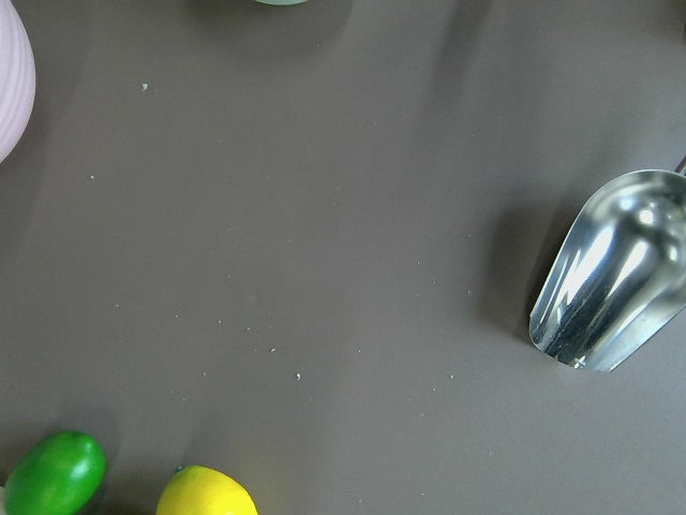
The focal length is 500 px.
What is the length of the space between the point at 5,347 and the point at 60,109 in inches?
7.40

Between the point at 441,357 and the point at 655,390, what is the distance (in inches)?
6.23

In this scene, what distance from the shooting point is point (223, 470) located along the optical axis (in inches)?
14.33

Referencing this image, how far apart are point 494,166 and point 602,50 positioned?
127 mm

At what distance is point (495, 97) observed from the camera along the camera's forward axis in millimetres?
384

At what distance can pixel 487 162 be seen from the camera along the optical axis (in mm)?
380

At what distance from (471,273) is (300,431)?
0.567ft

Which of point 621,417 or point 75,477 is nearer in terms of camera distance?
point 75,477

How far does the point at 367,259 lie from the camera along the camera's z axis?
37.5 cm

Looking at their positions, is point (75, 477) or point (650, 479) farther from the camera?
point (650, 479)

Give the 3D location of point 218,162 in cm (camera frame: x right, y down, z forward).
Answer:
(-9.8, -7.2, 38.4)

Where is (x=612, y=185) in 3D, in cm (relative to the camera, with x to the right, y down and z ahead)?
(18.2, -4.8, 33.6)

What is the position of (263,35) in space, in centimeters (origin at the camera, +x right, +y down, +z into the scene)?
(-6.4, -17.4, 39.3)

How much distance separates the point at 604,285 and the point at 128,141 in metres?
0.371

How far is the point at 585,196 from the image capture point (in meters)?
0.376

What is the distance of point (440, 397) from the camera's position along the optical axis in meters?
0.365

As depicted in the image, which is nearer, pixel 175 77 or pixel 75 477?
pixel 75 477

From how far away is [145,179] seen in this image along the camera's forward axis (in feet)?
1.260

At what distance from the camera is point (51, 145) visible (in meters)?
0.388

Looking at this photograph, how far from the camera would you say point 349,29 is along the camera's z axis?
0.392 m

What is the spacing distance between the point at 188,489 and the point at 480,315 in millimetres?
234
